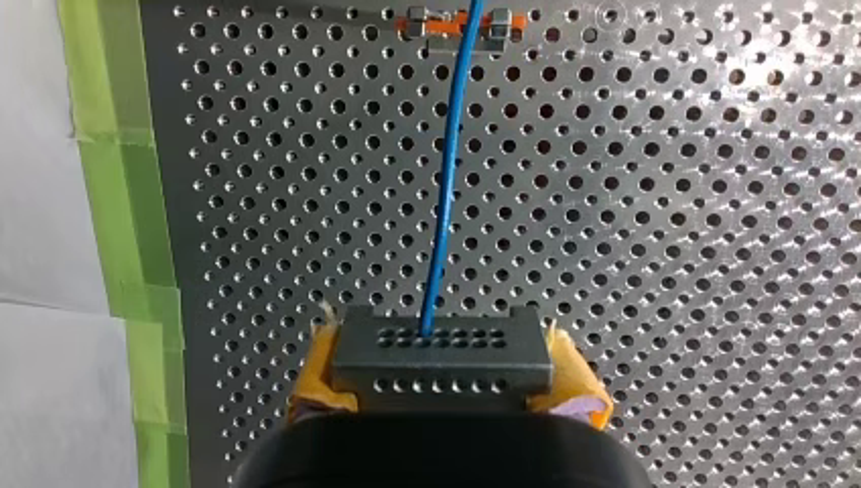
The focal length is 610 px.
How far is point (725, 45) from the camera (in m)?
0.33
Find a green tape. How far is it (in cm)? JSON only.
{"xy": [102, 35], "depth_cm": 35.7}
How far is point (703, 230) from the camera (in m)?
0.36
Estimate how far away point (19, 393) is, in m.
0.46
